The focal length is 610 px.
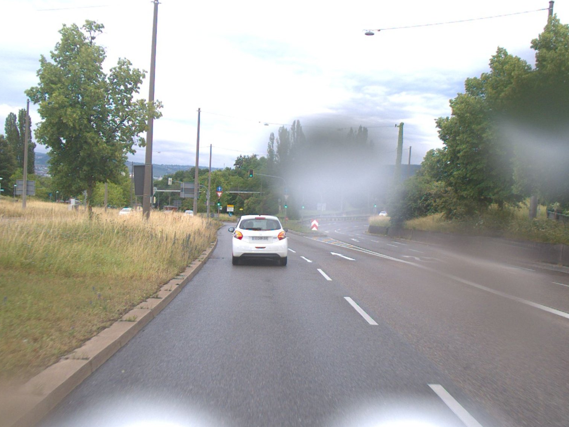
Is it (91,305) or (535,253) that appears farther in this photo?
(535,253)

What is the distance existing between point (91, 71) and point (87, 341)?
63.7 feet

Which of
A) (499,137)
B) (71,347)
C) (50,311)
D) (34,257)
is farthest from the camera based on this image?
(499,137)

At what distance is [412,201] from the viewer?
5480 centimetres

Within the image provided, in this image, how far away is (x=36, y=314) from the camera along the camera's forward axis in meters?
7.65

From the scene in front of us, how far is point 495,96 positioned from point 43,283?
2933 cm

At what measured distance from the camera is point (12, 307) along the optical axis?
787cm

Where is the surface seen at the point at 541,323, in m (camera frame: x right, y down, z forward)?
(3.88, 1.58, 9.30)

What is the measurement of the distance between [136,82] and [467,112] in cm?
1924

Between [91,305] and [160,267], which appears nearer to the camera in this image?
[91,305]

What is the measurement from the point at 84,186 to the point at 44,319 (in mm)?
17284

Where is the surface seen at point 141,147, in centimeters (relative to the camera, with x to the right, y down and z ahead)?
(-610, -265, 2586)

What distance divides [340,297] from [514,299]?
3506mm

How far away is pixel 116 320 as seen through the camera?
7.76m

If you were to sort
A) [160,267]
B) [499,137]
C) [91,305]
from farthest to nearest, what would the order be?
1. [499,137]
2. [160,267]
3. [91,305]

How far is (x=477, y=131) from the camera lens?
3451cm

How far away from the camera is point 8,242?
13015 millimetres

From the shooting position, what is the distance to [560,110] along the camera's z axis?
25514 millimetres

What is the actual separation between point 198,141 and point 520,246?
41.8m

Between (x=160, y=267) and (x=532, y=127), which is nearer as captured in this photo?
(x=160, y=267)

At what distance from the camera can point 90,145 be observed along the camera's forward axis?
23251mm

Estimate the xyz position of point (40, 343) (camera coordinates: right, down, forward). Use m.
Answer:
(-2.48, 1.26, 6.16)

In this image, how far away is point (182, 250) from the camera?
57.0 ft
